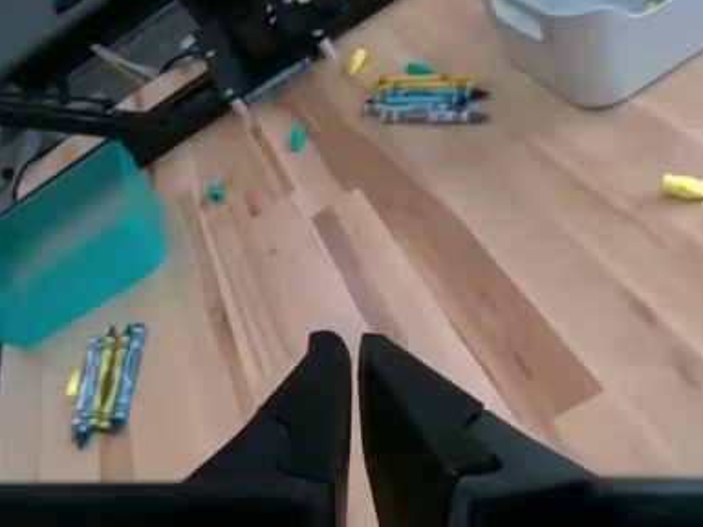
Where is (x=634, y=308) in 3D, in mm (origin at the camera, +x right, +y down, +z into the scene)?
(144, 23, 316)

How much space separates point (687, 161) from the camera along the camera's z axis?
0.355m

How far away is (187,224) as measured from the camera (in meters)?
0.526

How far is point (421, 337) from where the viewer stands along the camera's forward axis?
0.357 meters

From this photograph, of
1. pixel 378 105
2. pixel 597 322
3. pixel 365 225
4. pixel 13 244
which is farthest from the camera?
pixel 13 244

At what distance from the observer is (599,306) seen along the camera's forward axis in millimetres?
325

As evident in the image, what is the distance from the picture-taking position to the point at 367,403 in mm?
95

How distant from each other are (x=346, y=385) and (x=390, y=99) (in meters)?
0.441

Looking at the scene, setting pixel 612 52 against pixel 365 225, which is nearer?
pixel 612 52

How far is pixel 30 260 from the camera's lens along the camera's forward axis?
57.4 cm

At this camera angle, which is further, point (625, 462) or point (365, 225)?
point (365, 225)

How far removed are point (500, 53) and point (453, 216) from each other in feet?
0.551

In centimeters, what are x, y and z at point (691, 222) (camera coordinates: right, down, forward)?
(18.1, -2.2, 33.2)

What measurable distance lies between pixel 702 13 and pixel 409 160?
0.658 feet

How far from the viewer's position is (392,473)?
0.081 metres

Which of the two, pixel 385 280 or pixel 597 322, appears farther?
pixel 385 280

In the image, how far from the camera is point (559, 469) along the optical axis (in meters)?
0.063

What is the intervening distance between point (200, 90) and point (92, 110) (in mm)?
118

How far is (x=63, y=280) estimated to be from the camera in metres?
0.475

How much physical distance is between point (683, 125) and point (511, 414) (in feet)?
0.683

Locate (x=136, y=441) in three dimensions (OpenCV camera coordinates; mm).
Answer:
(-148, 123, 396)

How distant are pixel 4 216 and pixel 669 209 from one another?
55.4 centimetres

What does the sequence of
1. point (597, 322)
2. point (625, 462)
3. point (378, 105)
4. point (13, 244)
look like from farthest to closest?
point (13, 244) → point (378, 105) → point (597, 322) → point (625, 462)
